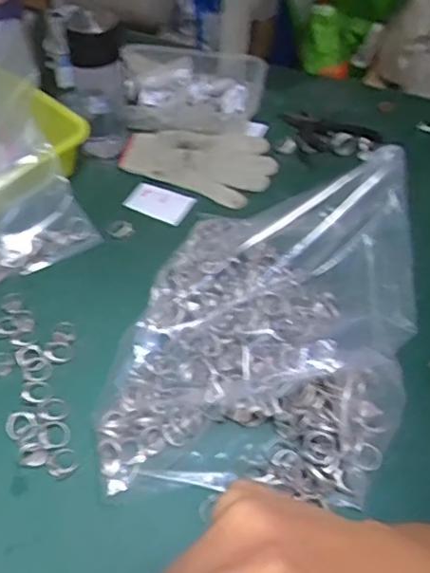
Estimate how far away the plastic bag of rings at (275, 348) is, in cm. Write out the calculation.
Edges: (361, 162), (361, 509)
Real span ≈ 31.1 cm
Span in the image = 509 − 162 = 347 px
Focal length ≈ 550 px
Distance = focal length × real span ÷ span in the image = 550 × 31.1 ÷ 347 = 49.3 cm
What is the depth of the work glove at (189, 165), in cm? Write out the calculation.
Edges: (131, 135), (269, 184)
Real span ≈ 20.0 cm
Span in the image = √((269 − 131)² + (184 − 135)²) = 146 px
Distance = focal length × real span ÷ span in the image = 550 × 20.0 ÷ 146 = 75.3 cm
